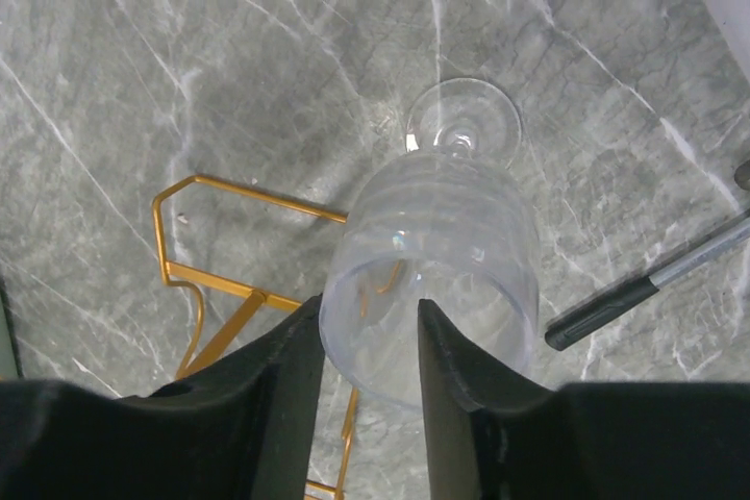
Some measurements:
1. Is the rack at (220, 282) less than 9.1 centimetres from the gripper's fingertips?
no
